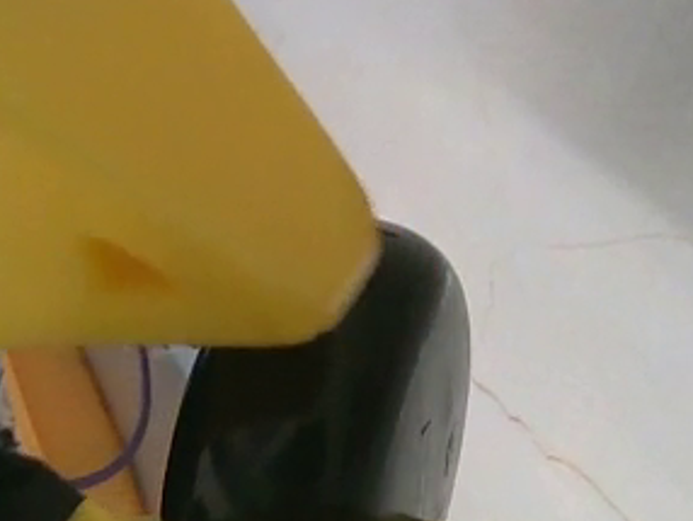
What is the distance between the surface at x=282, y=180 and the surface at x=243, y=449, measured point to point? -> Around 22 mm
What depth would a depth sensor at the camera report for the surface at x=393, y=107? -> Around 241 mm
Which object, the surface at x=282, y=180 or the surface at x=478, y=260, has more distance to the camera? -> The surface at x=478, y=260
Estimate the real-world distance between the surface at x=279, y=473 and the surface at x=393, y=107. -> Around 177 mm
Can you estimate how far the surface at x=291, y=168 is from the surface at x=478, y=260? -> Around 156 mm
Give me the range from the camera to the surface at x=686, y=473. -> Around 180 mm
